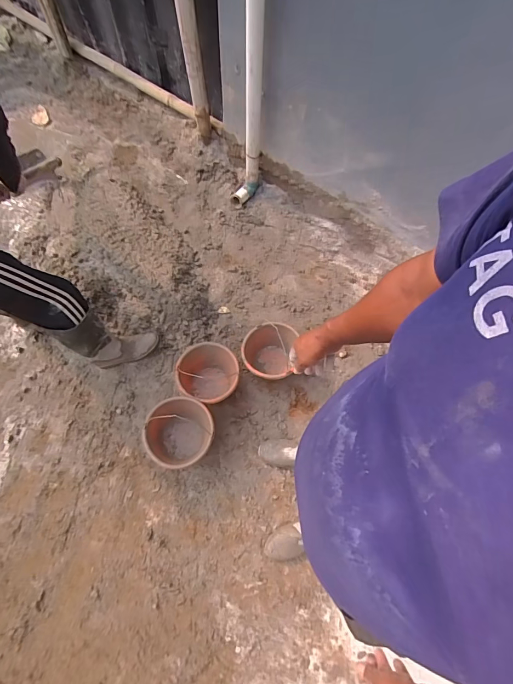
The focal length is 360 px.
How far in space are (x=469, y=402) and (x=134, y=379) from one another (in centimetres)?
153.7

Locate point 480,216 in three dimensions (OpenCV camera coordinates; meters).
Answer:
(0.169, -0.094, 0.270)

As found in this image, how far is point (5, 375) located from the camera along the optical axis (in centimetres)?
160.0

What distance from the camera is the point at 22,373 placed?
160.5 centimetres

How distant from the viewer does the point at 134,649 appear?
3.851ft

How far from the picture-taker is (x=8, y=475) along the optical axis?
4.649ft

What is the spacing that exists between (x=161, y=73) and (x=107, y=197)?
0.745 m

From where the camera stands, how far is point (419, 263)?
418mm

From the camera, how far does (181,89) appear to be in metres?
2.068

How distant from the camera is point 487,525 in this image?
0.192 metres

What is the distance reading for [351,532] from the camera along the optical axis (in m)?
0.307

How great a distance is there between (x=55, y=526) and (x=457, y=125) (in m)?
2.020

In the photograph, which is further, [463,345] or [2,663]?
[2,663]

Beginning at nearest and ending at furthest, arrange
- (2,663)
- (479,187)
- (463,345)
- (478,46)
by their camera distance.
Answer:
(463,345) → (479,187) → (478,46) → (2,663)

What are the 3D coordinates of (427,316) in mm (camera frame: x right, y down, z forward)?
(122, -18, 255)

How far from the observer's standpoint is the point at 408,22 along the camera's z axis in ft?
3.154

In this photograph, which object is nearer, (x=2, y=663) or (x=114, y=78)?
(x=2, y=663)

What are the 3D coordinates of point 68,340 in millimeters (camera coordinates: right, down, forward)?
(-668, -2, 1327)

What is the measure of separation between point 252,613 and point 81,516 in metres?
0.696

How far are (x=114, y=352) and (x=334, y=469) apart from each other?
4.511 feet

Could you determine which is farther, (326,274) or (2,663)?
(326,274)

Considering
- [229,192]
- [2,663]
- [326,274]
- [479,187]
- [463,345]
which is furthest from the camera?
[229,192]

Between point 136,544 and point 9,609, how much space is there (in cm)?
44.8
